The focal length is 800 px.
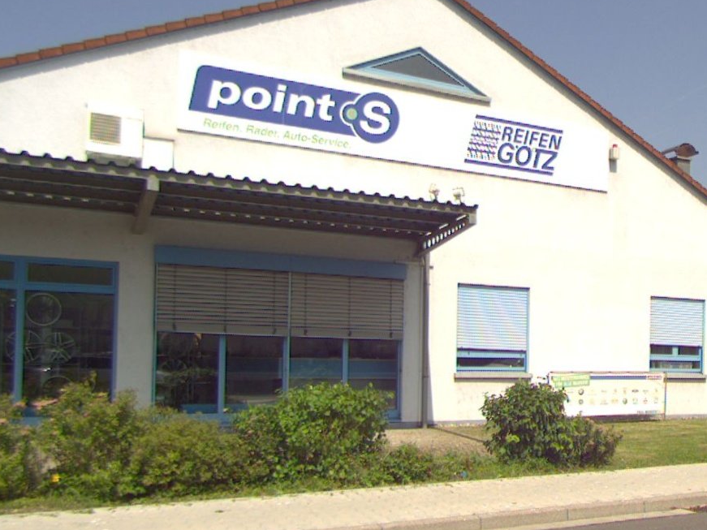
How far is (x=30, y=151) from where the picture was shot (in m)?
11.8

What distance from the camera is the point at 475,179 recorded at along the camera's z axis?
654 inches

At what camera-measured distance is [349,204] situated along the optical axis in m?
14.0

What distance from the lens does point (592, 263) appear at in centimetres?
1734

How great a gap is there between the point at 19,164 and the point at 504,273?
8.80 metres

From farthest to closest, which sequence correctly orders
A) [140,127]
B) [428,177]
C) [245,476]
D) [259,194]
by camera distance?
[428,177]
[140,127]
[259,194]
[245,476]

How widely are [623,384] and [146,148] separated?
10298mm

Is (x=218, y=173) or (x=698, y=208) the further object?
(x=698, y=208)

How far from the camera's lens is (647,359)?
17976 mm

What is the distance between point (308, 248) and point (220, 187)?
2.56 m

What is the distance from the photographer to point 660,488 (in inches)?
332

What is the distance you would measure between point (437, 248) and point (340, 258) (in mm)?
2068

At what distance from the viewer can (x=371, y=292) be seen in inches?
614

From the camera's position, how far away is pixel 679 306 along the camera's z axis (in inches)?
715

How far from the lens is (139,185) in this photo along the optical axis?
1282 cm

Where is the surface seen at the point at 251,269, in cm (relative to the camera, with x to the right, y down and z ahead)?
(-174, 10, 1496)

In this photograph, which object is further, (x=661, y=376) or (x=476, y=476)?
(x=661, y=376)

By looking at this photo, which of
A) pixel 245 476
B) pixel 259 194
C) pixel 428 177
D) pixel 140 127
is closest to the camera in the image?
pixel 245 476

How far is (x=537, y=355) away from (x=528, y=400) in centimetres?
685

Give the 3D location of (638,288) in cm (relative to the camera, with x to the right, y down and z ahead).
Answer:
(655, 47, 1770)

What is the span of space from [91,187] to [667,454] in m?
9.51

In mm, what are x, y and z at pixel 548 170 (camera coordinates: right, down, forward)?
(4210, -1997, 17133)

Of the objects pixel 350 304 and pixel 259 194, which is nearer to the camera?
pixel 259 194
